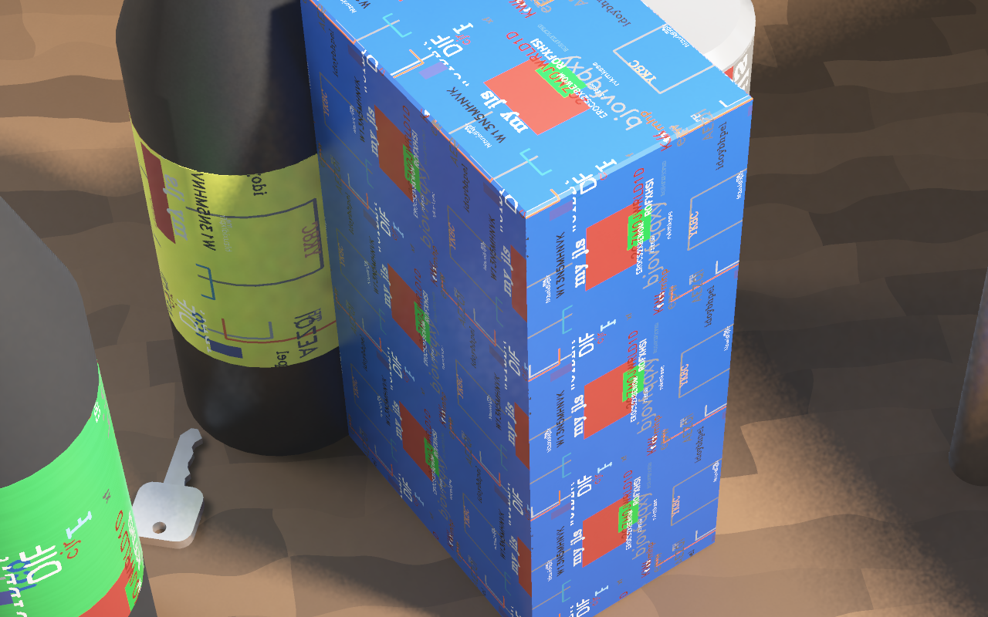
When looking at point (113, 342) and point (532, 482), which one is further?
point (113, 342)

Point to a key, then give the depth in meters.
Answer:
[171,500], 0.649 meters

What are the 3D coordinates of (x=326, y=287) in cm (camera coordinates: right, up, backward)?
(-4.5, 0.6, -61.7)

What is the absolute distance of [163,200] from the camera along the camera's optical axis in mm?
596

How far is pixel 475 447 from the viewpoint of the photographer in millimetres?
581

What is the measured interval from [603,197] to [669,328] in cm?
6.2

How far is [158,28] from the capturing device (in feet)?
1.818

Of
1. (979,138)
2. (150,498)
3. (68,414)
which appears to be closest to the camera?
(68,414)

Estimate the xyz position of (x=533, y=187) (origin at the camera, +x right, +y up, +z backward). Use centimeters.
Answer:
(0.9, 2.6, -49.3)

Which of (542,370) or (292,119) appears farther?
(292,119)

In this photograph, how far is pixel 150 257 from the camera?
715mm

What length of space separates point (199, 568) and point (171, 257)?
89 mm

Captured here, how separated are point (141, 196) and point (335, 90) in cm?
19.8

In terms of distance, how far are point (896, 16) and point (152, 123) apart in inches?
12.08

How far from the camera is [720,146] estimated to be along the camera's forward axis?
51.6 centimetres

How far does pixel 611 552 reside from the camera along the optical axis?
607mm

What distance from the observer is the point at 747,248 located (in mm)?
712

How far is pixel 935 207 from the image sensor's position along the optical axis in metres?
0.721
